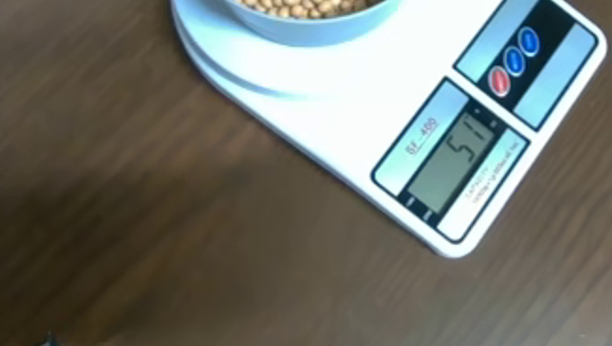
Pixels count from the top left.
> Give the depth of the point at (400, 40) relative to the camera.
30.9 centimetres
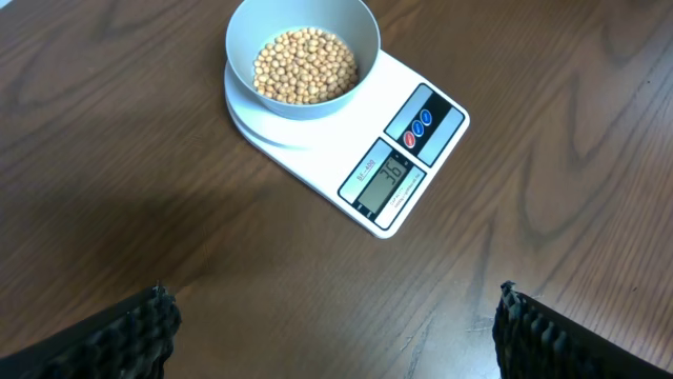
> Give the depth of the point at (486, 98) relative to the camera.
35.7 centimetres
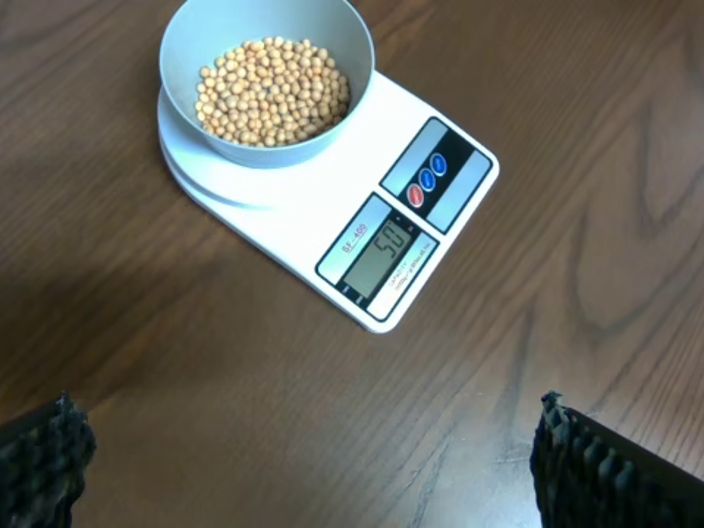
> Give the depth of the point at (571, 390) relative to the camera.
31.7 centimetres
